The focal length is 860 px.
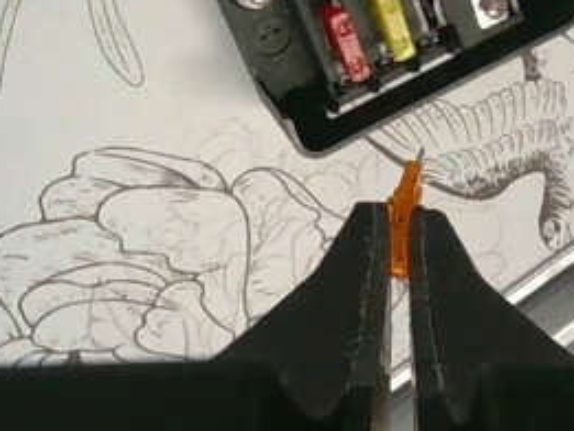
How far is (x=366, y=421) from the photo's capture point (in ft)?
0.22

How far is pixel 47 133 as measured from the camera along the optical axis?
0.23 m

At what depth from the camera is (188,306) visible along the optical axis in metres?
0.27

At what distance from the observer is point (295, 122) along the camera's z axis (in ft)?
0.74

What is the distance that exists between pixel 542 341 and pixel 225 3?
146 millimetres

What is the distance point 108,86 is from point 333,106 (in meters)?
0.06

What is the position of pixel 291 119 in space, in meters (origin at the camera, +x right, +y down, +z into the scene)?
(0.001, -0.025, 0.220)

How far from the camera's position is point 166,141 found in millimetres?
243

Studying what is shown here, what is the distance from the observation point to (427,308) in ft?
0.31

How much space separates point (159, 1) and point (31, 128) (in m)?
0.05

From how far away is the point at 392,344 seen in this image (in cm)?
8.7

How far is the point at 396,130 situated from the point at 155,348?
98 mm

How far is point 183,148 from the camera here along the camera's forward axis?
0.24m

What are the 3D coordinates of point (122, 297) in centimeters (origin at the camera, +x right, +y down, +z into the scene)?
(-4.7, 2.3, 26.2)

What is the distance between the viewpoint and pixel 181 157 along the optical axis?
24.6cm

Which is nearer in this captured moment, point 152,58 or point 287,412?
point 287,412

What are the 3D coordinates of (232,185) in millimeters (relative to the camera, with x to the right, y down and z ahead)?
(-15, -9, 255)

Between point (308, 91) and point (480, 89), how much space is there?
0.212 feet

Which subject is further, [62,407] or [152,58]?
[152,58]

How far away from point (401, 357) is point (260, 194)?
6.99 inches
